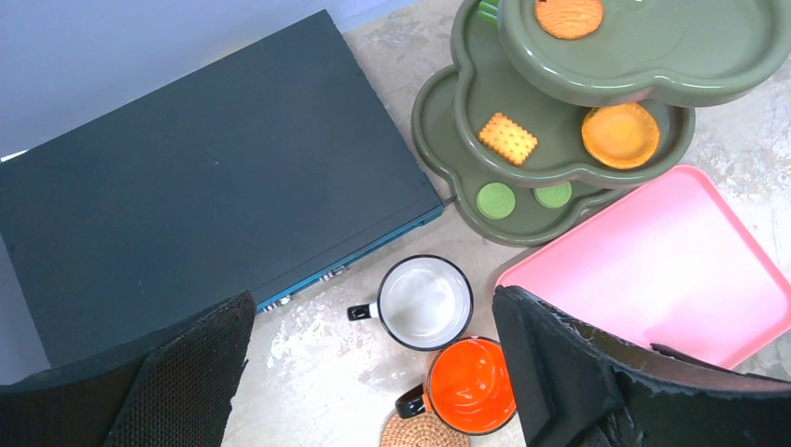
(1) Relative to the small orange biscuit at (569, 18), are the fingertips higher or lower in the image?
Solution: The fingertips are lower in the image.
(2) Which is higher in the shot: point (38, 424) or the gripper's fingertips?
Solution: In the shot, the gripper's fingertips appear higher than point (38, 424).
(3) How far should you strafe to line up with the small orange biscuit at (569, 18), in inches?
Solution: About 4.5 in to the right, I think.
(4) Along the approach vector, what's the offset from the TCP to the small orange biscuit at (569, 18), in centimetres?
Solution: About 18.9 cm, forward only.
